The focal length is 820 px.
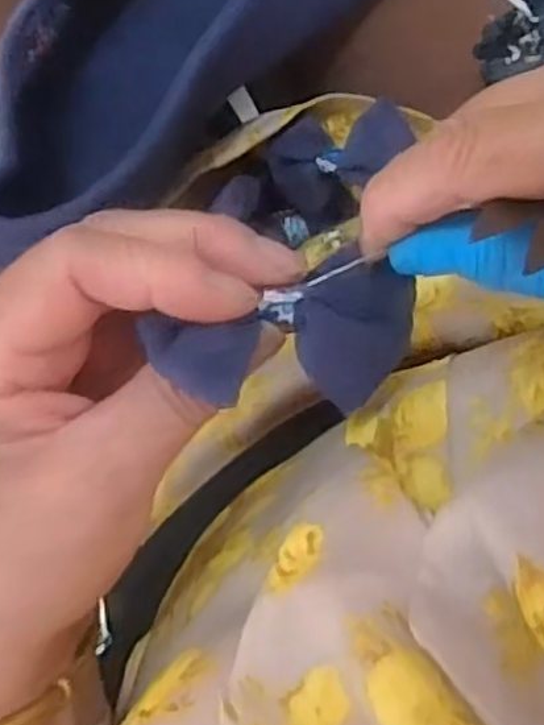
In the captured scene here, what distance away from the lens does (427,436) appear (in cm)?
23.8

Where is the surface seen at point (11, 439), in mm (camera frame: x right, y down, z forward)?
(-62, 16, 216)

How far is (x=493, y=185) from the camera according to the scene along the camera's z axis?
172 millimetres

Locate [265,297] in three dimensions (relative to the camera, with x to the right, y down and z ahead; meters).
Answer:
(-0.001, -0.018, 0.212)

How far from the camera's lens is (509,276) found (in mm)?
196

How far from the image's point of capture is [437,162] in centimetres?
17.6

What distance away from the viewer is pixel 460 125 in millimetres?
174

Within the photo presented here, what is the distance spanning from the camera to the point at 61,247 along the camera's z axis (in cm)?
20.2

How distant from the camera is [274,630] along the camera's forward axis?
199 mm

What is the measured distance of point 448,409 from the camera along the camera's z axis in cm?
23.9

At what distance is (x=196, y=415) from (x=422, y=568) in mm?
71

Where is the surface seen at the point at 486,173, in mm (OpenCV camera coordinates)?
(47, -41, 171)

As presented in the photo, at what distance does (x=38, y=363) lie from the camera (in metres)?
0.212
